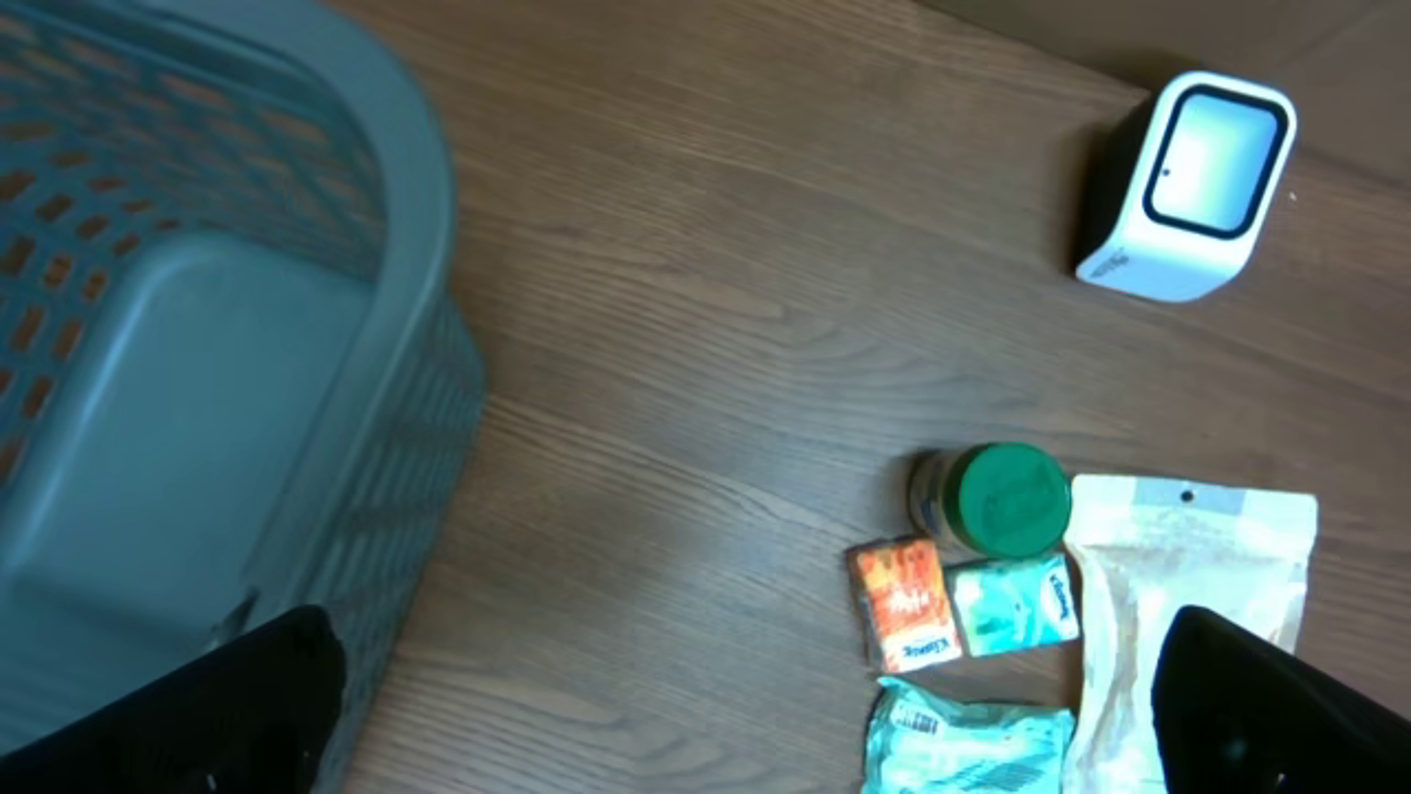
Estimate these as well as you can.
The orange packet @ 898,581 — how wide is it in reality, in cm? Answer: Approximately 5.0 centimetres
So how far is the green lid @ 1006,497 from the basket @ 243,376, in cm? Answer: Approximately 45.5 centimetres
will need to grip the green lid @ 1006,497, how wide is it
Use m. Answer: Approximately 0.070 metres
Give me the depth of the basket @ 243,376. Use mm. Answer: Approximately 432 millimetres
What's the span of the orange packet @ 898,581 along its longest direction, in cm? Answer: Approximately 7.7 centimetres
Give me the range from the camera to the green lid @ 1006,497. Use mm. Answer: Approximately 397 millimetres
